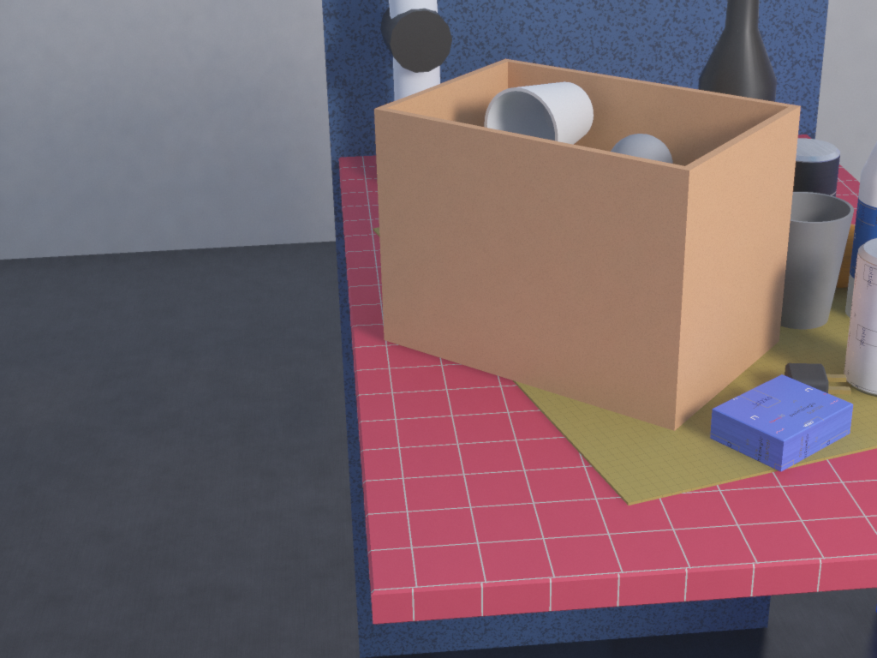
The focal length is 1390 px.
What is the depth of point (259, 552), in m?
2.38
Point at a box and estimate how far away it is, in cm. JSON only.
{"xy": [781, 421], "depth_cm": 107.0}
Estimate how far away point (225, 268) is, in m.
3.53
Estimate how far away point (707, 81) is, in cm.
135.6
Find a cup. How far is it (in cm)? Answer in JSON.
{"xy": [534, 116], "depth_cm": 128.0}
